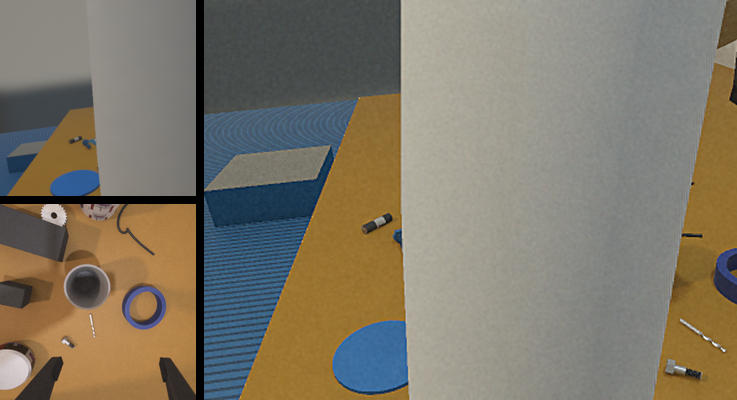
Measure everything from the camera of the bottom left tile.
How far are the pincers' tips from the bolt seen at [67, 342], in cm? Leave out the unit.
22.3
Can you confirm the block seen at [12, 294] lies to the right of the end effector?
no
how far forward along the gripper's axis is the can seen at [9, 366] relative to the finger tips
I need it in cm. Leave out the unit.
9.0
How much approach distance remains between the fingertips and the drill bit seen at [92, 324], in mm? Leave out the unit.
173
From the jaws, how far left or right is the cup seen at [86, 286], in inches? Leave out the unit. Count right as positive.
-2.4
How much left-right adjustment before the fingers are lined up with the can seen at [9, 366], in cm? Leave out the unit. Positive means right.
-19.6
